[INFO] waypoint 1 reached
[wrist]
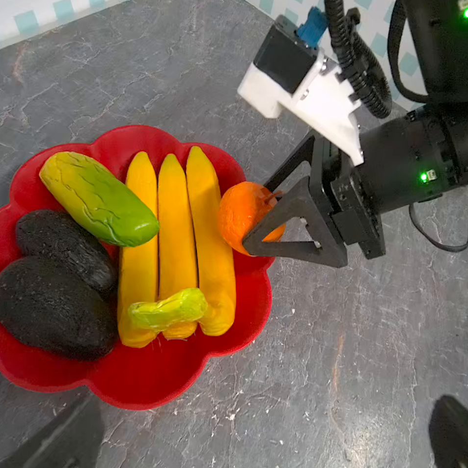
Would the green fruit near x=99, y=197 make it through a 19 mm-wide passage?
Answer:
no
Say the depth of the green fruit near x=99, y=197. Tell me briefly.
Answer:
Close to 272 mm.
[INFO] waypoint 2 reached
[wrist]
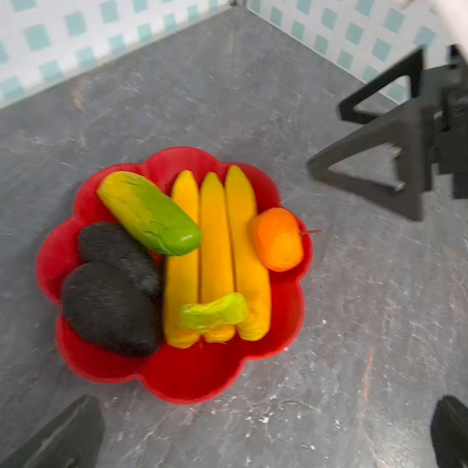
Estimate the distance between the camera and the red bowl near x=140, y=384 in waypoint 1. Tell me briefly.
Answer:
248 mm or so.
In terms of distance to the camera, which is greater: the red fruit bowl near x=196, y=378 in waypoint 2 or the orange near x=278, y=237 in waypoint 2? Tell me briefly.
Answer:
I'd go with the orange.
